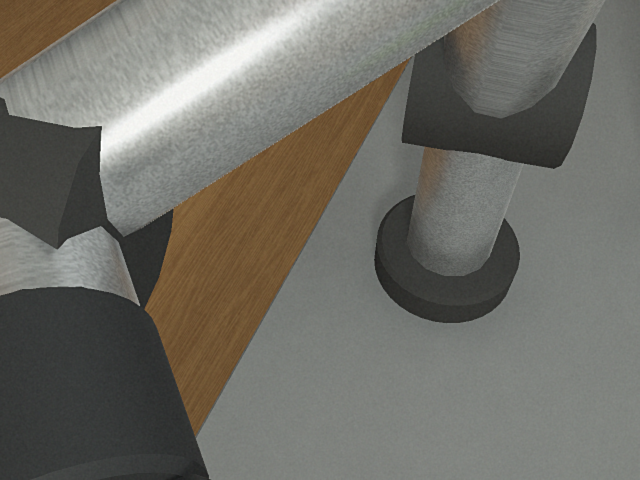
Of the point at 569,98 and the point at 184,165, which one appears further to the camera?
the point at 569,98

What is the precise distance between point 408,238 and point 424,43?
0.321 metres

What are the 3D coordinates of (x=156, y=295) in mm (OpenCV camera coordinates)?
(-377, 128, 1525)

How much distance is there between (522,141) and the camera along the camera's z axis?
1.254 feet

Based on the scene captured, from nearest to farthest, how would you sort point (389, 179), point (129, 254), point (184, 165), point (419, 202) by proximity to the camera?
point (184, 165) → point (129, 254) → point (419, 202) → point (389, 179)

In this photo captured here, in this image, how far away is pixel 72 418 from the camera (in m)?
0.150

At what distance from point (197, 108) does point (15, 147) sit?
0.054 meters

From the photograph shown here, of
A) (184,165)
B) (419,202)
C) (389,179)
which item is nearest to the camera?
(184,165)

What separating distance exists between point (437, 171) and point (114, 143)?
28.0 centimetres

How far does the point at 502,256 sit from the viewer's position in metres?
0.532

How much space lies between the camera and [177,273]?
1562 mm

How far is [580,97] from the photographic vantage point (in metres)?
0.362

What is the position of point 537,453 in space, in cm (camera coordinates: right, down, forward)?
(15.5, 15.2, 47.1)

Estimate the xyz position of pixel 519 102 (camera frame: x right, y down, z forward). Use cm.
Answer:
(10.8, -7.4, 35.7)

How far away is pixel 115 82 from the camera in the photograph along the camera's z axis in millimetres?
199

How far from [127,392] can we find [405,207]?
422mm

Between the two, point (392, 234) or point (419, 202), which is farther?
point (392, 234)

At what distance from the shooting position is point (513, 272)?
20.66 inches

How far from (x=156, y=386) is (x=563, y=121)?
28.4 centimetres

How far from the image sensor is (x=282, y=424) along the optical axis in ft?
1.583

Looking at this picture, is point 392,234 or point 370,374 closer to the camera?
point 370,374

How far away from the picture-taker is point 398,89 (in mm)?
705

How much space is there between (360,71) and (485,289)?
33.2 cm
